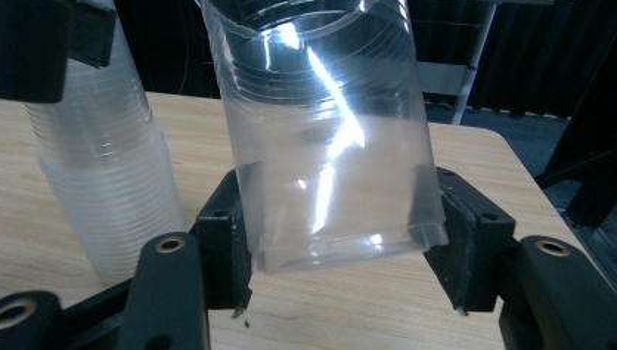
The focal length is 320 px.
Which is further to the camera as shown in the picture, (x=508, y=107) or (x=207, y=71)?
(x=508, y=107)

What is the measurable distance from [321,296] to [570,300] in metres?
0.183

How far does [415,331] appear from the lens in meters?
0.204

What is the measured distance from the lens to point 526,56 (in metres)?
1.834

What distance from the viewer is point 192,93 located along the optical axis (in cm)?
158.0

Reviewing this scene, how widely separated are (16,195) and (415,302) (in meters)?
0.363

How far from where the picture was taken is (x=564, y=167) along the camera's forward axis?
1.122m

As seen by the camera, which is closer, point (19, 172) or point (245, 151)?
point (245, 151)

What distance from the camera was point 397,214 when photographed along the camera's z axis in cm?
7.6

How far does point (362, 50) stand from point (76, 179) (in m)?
0.177

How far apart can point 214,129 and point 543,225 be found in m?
0.382

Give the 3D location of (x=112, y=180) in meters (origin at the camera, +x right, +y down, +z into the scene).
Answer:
(-0.113, 0.003, 0.183)

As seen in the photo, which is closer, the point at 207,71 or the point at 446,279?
the point at 446,279

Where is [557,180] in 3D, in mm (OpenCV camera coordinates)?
(881, 21, 1132)

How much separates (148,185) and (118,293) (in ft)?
0.480

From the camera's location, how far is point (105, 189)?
18.4 centimetres

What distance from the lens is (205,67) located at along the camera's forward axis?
1.656 m

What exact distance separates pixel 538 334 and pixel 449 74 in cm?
172.0

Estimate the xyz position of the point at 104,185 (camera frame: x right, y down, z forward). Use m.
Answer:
(-0.117, 0.006, 0.182)

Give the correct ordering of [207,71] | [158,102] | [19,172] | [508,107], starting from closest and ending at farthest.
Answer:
[19,172] < [158,102] < [207,71] < [508,107]

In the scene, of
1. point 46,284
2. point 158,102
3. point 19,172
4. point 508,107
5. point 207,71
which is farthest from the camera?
point 508,107

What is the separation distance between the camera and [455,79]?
5.179 ft

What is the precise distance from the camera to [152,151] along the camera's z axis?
0.643 feet
